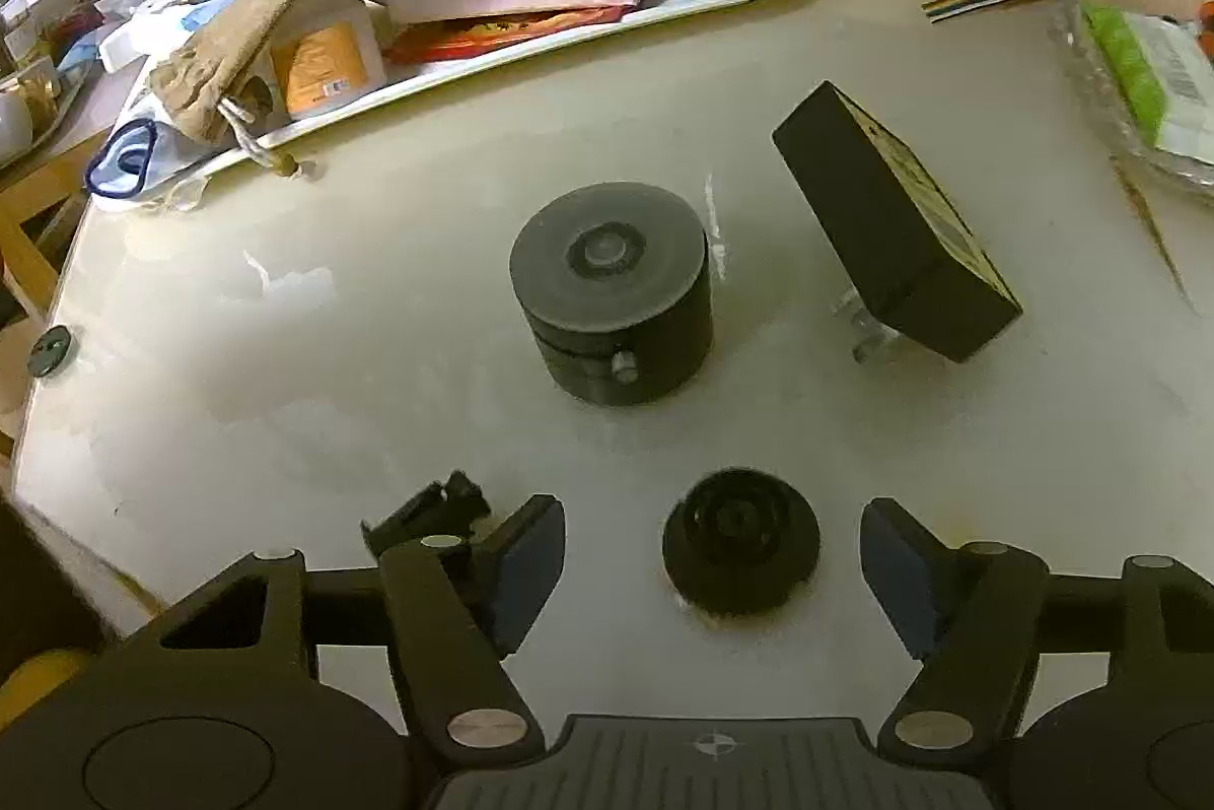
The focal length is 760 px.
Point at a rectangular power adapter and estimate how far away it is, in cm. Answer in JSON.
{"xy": [891, 234], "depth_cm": 20.2}
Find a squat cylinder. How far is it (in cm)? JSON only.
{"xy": [613, 295], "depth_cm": 21.1}
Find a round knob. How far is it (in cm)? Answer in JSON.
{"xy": [741, 554], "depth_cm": 18.3}
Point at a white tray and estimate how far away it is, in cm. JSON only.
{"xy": [562, 42], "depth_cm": 33.9}
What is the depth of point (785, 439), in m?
0.23
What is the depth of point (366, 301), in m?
0.27
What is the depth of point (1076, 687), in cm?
16.4
